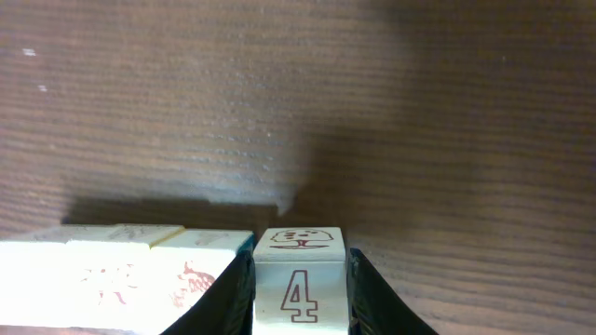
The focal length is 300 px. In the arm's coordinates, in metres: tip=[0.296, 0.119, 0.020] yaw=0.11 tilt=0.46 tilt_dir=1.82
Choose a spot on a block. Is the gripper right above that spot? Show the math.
Block: at (301, 298)
Spot straight below the gripper: (294, 277)
Offset right in the image ≈ 0.003 m
Offset up in the image ≈ -0.004 m
Image right, in the arm's axes = (cos(yaw), sin(yaw)) = (cos(0.11), sin(0.11)) = (0.994, 0.110)
Image up, in the arm's axes = (-sin(yaw), cos(yaw)) = (-0.110, 0.994)
Move = offset right * image right + offset up * image up = 0.003 * (0.994, 0.110) + (-0.004) * (-0.110, 0.994) = (0.003, -0.004) m
Goal = tip + move = (0.296, 0.119) + (0.003, -0.004) = (0.299, 0.115) m
Distance to move = sqrt(0.003^2 + (-0.004)^2) = 0.005 m
Lined up (within 0.02 m)? 0.005 < 0.02, so yes
